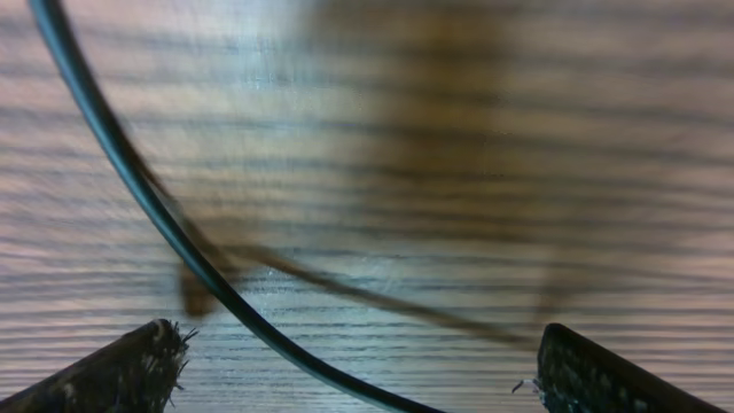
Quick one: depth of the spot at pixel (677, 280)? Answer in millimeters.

96 millimeters

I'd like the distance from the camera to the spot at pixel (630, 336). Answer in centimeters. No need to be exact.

10 centimeters

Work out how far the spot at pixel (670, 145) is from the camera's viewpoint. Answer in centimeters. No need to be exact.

8 centimeters

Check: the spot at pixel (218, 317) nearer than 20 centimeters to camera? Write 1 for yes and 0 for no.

1

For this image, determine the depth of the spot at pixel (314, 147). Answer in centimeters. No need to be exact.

8 centimeters

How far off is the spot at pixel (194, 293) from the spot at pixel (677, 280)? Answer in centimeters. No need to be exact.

13 centimeters

